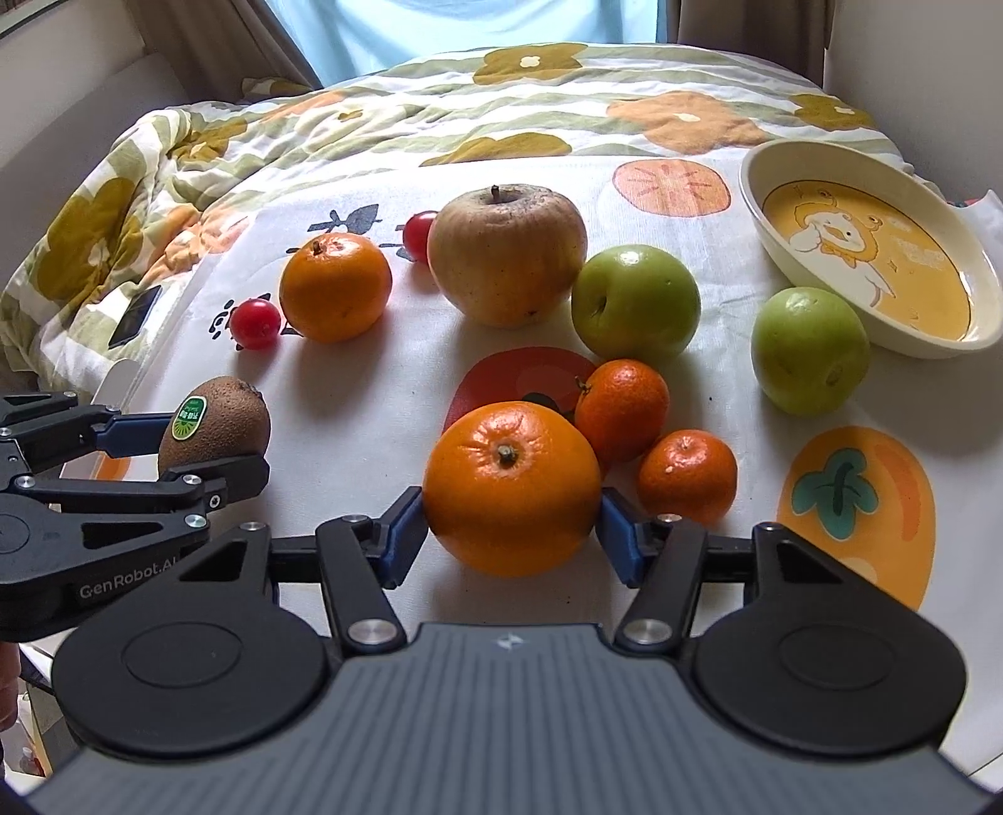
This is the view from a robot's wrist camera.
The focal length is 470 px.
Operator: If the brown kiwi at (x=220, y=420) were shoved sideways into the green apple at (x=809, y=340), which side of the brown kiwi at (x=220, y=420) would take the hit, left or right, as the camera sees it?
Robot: right
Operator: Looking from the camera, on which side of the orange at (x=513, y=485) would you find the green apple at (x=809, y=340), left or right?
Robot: right
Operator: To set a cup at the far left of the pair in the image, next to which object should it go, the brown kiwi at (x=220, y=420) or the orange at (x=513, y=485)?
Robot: the brown kiwi
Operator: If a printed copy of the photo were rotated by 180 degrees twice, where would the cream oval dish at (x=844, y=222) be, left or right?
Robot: right
